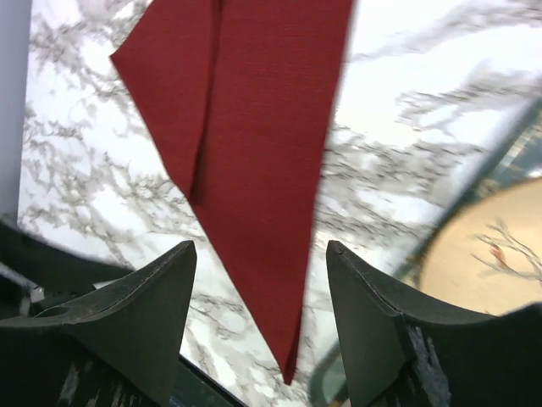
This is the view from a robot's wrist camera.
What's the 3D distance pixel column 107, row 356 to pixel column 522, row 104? About 11.7 inches
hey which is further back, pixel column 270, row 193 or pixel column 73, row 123 Pixel column 73, row 123
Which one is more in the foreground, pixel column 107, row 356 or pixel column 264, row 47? Pixel column 107, row 356
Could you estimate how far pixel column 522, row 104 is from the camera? About 9.5 inches
